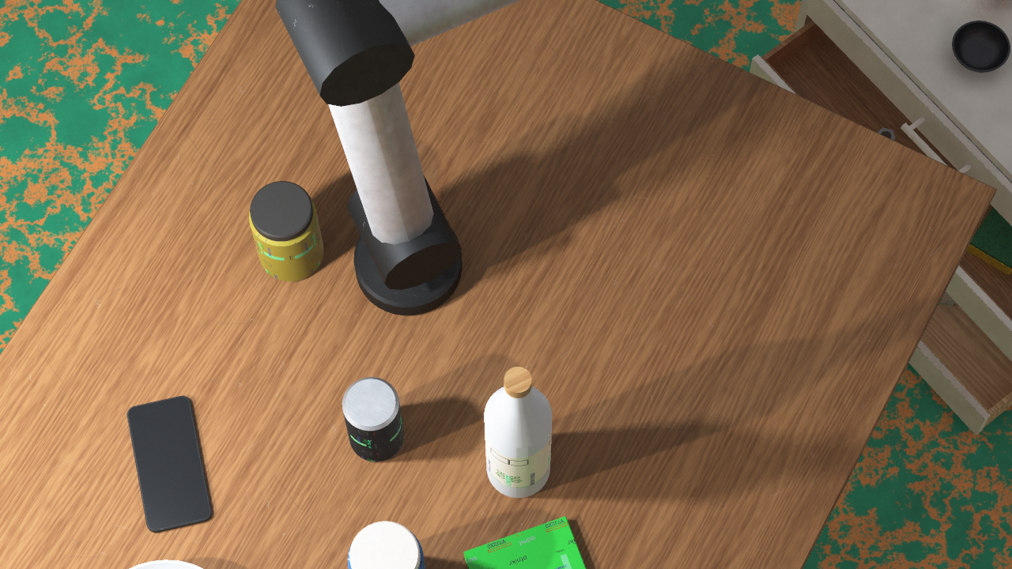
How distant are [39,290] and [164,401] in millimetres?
1012

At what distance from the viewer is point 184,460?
266.7 centimetres

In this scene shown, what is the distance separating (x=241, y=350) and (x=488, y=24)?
0.543 meters

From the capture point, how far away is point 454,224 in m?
2.793

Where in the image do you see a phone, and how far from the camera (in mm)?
(169,464), 2665 mm

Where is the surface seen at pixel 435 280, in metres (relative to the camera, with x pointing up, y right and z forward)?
(0.005, -0.086, 2.726)

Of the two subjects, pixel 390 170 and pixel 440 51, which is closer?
pixel 390 170

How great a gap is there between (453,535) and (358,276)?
1.121 feet

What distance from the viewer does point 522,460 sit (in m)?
2.524

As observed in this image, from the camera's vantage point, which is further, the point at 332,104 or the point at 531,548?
the point at 531,548

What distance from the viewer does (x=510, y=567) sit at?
102.61 inches

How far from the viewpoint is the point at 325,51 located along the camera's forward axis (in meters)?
2.136

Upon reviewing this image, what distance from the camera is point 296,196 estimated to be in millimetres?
2662

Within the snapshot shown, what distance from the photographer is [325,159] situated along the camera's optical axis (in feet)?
9.282

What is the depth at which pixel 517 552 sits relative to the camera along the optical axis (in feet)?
8.575

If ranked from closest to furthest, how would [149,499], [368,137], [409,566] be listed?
[368,137] < [409,566] < [149,499]

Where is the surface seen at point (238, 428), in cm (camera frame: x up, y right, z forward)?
(-17.4, -32.2, 269.0)

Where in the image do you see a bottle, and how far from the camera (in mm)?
(518,436), 2470 mm

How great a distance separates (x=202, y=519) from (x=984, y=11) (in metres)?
1.407
